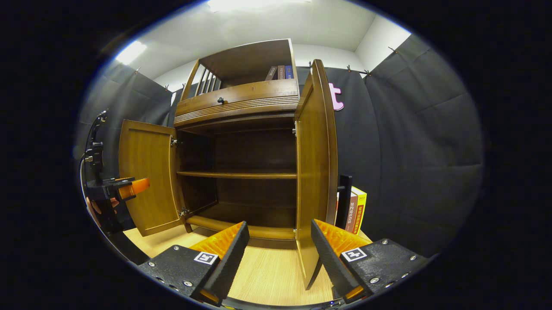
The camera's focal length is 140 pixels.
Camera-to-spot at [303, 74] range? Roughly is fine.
Roughly 1001 mm.
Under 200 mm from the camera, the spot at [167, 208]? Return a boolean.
False
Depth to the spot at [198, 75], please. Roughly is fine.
Roughly 1124 mm.
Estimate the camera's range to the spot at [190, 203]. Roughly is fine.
Roughly 615 mm.
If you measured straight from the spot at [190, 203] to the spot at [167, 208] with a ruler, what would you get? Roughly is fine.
Roughly 154 mm.
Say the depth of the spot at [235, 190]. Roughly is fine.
Roughly 879 mm.
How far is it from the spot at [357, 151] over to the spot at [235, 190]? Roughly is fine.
Roughly 930 mm.
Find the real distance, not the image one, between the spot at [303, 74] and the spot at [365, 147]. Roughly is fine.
Roughly 869 mm.
